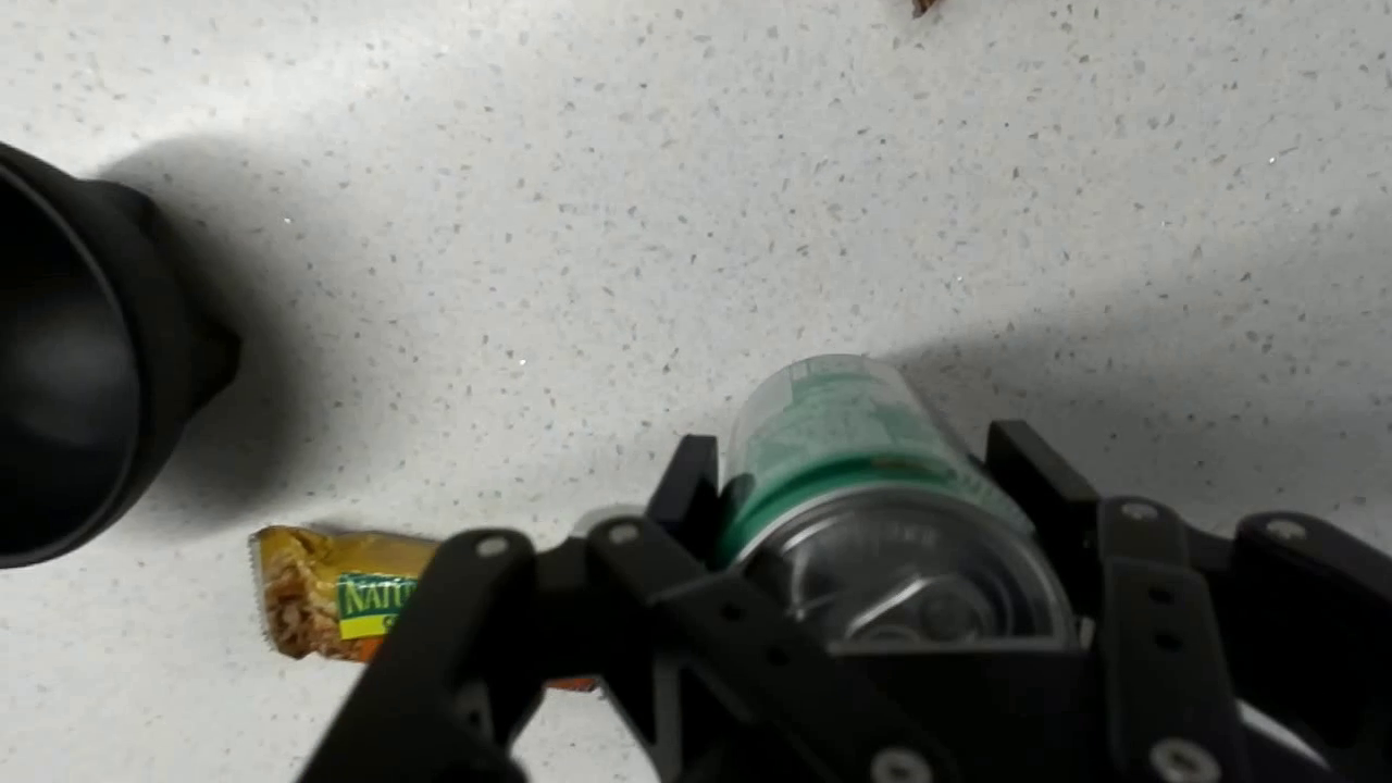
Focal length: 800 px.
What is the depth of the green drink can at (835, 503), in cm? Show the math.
Physical size ≈ 4.6 cm
Edge pixels: (724, 507), (1010, 499)
Size in pixels = √((1010 − 724)² + (507 − 499)²) = 286 px
Depth = focal length × physical size / size in pixels = 800 × 4.6 / 286 = 12.9 cm
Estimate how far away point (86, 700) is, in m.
0.299
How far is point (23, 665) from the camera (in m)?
0.298
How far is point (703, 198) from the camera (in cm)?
23.6
